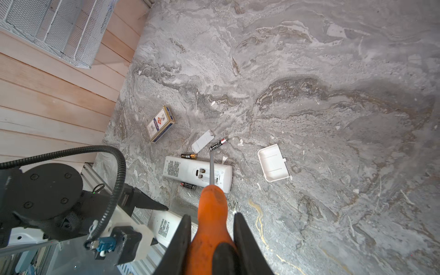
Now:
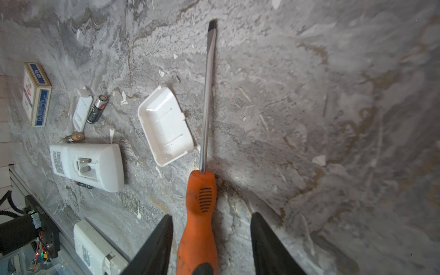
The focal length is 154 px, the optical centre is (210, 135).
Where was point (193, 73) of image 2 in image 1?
[292, 142]
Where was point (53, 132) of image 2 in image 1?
[162, 148]
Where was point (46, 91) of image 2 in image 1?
[171, 124]
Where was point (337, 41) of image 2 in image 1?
[362, 147]
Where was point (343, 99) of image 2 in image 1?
[365, 168]
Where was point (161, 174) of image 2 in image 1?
[260, 187]
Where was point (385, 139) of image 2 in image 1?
[382, 186]
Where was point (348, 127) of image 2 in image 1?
[368, 179]
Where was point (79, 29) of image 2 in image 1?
[215, 101]
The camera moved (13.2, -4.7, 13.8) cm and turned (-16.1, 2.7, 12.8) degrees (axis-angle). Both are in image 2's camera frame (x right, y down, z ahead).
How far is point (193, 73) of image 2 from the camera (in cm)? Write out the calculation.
Match in image 1: (292, 142)
Lens distortion: small
Corrected for the turn = (292, 142) rotated by (16.1, -2.7, -12.8) degrees = (281, 81)
Parallax in x = 281 - 193 = 88 px
Pixels from centre = 281 - 210 = 71 px
Depth = (focal length * move right - pixels from centre * move ahead) / parallax = (154 * 13.2 - 71 * 13.8) / 88 = (2032.8 - 979.8) / 88 = 1053 / 88 = 12.0 cm
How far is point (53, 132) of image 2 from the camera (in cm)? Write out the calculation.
Match in image 1: (162, 148)
Lens distortion: small
Corrected for the turn = (162, 148) rotated by (16.1, -2.7, -12.8) degrees = (153, 116)
Parallax in x = 153 - 53 = 100 px
Pixels from centre = 153 - 210 = -57 px
Depth = (focal length * move right - pixels from centre * move ahead) / parallax = (154 * 13.2 - (-57) * 13.8) / 100 = (2032.8 - (-786.6)) / 100 = 2819.4 / 100 = 28.2 cm
